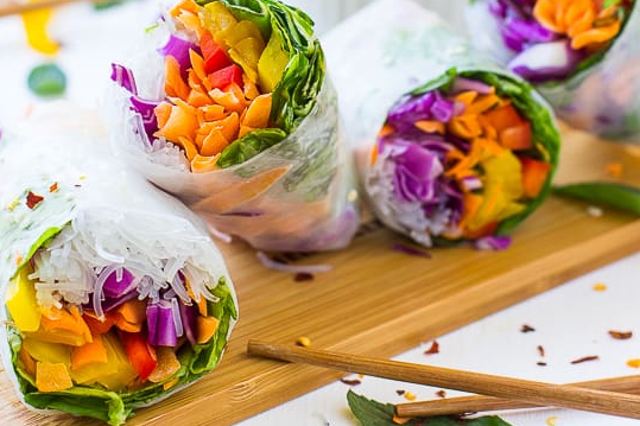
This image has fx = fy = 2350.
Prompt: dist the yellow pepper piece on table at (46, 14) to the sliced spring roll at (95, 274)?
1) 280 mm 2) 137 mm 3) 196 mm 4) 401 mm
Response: 3

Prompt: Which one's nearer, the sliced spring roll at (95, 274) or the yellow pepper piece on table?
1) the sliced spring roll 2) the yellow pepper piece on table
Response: 1

